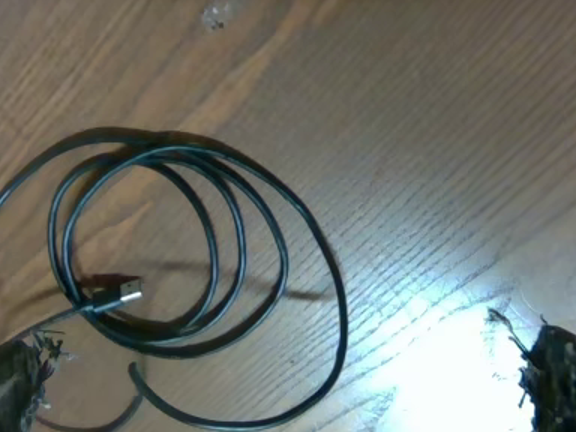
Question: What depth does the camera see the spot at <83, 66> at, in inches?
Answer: Depth: 11.0 in.

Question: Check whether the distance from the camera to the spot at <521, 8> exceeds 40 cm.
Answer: No

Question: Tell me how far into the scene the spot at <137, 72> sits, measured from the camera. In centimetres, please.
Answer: 27.5 cm from the camera.

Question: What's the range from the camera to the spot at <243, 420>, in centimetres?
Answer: Estimated at 31.3 cm.

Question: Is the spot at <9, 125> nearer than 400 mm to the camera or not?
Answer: Yes

